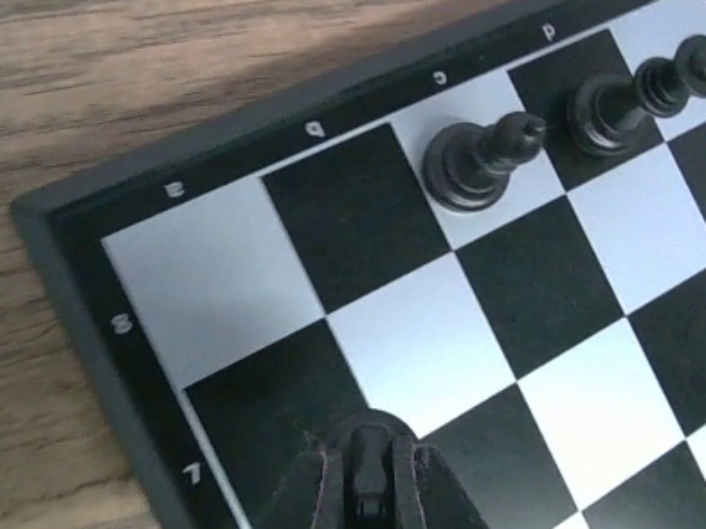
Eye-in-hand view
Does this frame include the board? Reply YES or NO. YES
